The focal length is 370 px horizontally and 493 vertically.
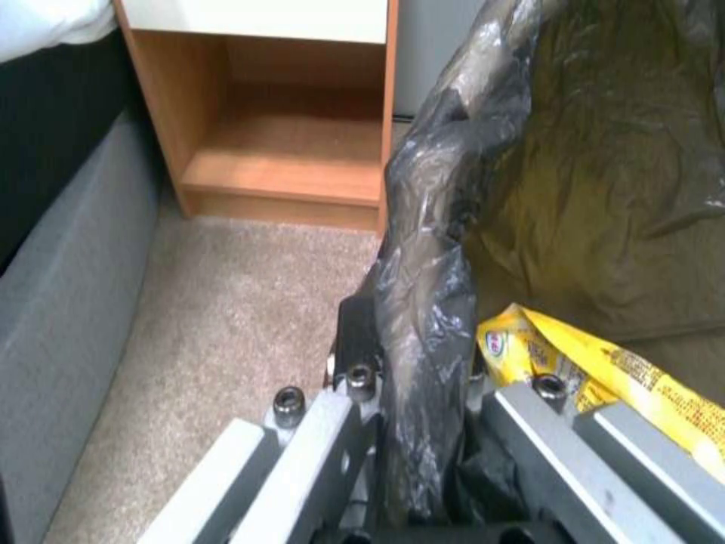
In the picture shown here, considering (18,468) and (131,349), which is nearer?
(18,468)

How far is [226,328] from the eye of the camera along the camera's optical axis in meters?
0.633

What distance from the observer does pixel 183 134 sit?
27.46 inches

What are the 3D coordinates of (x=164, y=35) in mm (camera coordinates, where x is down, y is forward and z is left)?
(-296, 609, 327)

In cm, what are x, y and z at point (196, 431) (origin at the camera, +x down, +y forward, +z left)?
(17.1, 54.6, 24.4)

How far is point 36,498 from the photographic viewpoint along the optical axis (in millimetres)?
456

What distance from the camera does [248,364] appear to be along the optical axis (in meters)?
0.600

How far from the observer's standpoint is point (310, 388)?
58.0cm

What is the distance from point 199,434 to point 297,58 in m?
0.634

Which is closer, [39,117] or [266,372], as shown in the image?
[39,117]

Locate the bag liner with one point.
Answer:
(422, 301)

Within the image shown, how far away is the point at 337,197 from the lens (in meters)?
0.695

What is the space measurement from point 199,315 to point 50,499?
0.263m

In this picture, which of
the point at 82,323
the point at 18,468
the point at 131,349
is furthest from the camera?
the point at 131,349

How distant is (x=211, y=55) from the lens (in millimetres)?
765

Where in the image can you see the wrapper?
(605, 378)

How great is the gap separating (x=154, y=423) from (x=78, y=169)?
0.972 ft

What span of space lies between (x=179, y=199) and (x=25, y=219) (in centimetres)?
28.0

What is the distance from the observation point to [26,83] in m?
0.418
